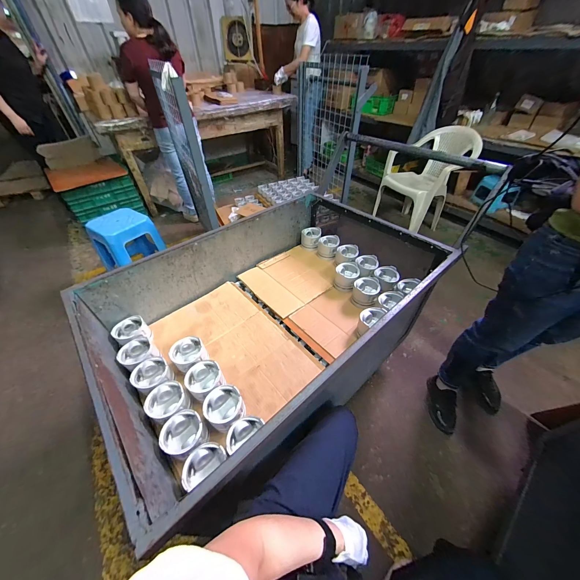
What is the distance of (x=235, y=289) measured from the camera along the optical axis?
1121 mm

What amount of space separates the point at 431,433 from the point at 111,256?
1.945m

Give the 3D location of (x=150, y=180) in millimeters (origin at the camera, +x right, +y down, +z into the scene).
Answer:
(-1280, -1008, 2271)

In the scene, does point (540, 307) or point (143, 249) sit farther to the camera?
point (143, 249)

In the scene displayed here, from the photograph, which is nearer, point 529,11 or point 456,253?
point 456,253

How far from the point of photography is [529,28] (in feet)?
5.556

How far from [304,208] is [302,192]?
888 millimetres

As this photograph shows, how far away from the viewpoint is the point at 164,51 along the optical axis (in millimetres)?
1632

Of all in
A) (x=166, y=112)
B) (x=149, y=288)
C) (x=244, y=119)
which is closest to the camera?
(x=149, y=288)

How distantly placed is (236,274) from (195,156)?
0.627m

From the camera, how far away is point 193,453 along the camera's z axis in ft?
1.993

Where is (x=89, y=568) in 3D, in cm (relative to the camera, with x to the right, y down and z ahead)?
(-67.1, 93.4, 82.9)

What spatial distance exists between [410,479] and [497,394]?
572 mm

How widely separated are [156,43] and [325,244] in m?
1.729

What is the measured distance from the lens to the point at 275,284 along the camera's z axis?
114.5cm

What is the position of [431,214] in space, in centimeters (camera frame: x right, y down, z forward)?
(124.0, -65.8, 216.0)

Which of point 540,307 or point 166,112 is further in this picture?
point 166,112

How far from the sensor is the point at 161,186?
2.349m

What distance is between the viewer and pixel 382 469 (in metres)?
0.996

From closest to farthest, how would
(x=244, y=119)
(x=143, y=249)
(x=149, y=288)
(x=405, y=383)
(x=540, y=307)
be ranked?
(x=540, y=307)
(x=149, y=288)
(x=405, y=383)
(x=143, y=249)
(x=244, y=119)

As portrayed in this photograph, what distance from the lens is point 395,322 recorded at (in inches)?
44.75

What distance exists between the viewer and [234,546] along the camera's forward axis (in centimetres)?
28.1

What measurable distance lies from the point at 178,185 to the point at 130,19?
971 millimetres
